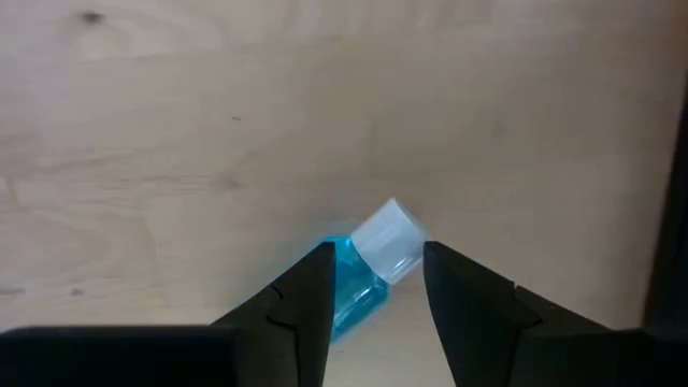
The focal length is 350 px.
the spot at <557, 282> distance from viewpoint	14 cm
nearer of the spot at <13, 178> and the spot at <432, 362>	the spot at <13, 178>
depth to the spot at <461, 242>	14 cm
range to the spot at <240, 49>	11 cm
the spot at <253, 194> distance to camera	13 cm
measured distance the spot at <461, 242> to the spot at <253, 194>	8 cm
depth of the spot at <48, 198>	13 cm
